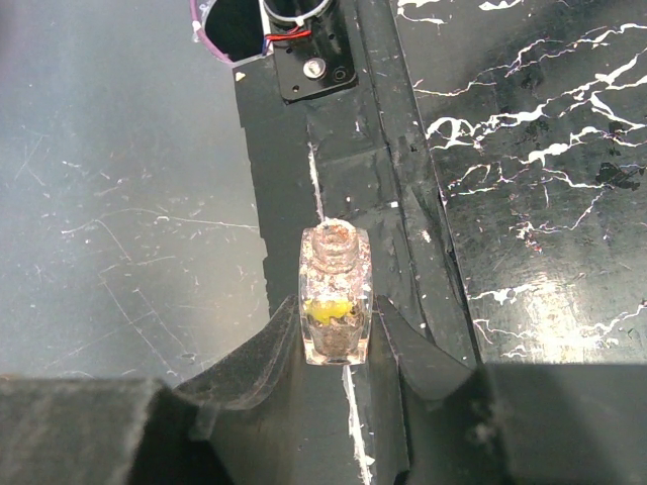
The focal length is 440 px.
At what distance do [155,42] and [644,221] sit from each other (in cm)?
46.3

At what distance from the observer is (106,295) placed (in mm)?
400

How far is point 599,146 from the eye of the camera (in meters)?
0.308

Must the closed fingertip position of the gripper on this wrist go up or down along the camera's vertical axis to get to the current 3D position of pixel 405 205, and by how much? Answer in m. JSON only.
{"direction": "up", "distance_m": 0.048}

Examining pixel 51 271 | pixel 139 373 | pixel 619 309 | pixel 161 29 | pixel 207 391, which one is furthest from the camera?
pixel 161 29

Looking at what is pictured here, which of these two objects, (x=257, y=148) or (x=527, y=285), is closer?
(x=527, y=285)

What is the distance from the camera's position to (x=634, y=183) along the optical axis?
29.6 centimetres

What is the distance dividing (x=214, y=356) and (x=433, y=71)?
0.294 m

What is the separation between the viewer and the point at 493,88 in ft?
1.119

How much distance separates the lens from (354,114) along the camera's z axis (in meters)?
0.374

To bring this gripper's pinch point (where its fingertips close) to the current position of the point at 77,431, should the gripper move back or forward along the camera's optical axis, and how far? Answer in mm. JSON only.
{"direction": "back", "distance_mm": 115}

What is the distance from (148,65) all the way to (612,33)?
1.363 ft

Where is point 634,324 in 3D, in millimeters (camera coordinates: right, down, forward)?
(206, 55, 278)

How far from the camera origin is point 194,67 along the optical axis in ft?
1.408

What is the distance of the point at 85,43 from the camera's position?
479 millimetres

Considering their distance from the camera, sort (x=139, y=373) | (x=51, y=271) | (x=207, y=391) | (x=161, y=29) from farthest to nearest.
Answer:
1. (x=161, y=29)
2. (x=51, y=271)
3. (x=139, y=373)
4. (x=207, y=391)

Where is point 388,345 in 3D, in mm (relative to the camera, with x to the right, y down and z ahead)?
(16, 25, 105)

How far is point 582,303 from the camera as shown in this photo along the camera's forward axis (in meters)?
0.289

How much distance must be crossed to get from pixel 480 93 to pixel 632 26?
0.121 m

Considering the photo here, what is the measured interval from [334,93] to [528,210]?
0.189 metres

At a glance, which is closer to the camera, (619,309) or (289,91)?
(619,309)

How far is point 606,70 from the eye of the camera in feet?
1.046

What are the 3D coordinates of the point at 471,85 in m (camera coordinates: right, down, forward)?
(0.119, -0.126, 0.347)

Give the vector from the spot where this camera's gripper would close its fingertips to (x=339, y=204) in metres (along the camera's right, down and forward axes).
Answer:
(0.014, -0.050, 0.209)

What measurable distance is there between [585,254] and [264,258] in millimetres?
241

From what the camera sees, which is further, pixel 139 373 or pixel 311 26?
pixel 311 26

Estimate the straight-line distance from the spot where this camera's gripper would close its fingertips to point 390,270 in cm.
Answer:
19.4
